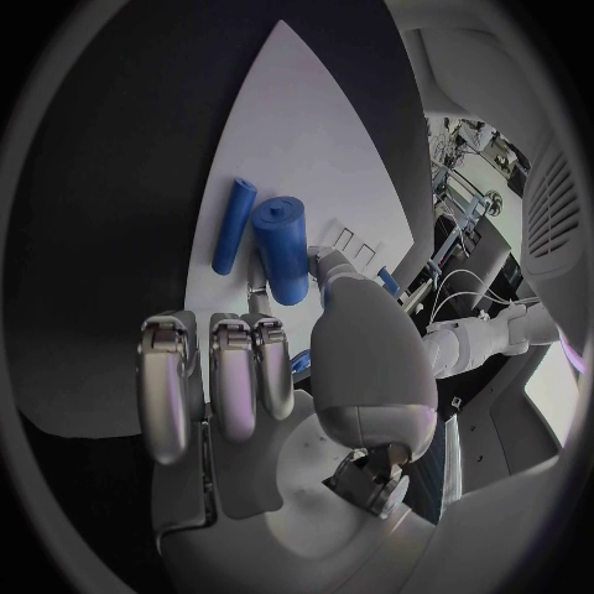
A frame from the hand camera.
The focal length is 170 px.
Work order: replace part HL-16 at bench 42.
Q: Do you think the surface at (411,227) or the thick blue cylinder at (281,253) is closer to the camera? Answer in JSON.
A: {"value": "thick blue cylinder at (281,253)"}
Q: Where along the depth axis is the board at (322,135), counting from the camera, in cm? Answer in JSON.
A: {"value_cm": 9.1}
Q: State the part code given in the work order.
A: The part code in the work order is HL-16.
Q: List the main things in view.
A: Robot hand, two blue cylinders, pale table surface, robot arm, cables
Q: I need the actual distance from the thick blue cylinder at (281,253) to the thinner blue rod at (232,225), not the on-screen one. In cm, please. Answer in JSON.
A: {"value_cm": 3.2}
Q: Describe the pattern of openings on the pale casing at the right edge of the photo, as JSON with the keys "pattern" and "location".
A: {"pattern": "parallel slots, like a vent", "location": "pale casing at the right edge"}
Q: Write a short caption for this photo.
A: A robot hand reaching toward blue cylinders
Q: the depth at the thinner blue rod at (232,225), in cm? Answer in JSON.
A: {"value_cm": 8.7}
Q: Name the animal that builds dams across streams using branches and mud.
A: The beaver
